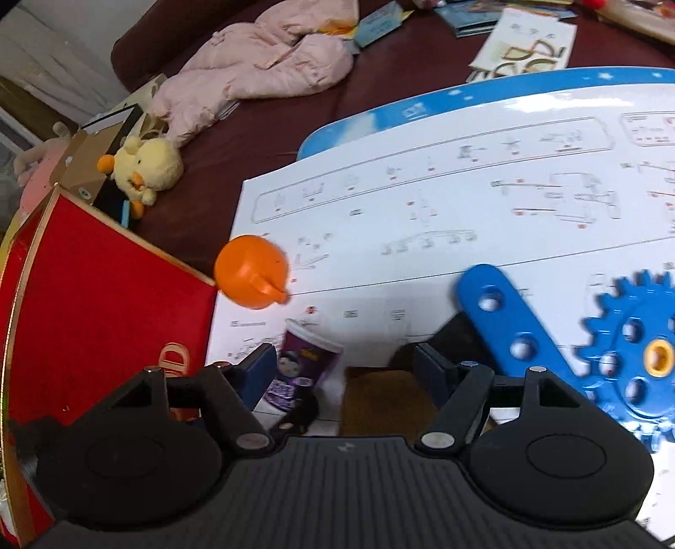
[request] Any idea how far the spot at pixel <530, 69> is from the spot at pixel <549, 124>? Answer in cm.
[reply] 13.7 cm
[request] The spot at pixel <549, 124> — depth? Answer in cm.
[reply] 23.2 cm
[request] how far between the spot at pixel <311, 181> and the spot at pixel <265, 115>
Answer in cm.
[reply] 29.0 cm
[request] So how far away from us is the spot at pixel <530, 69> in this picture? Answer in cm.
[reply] 28.8 cm
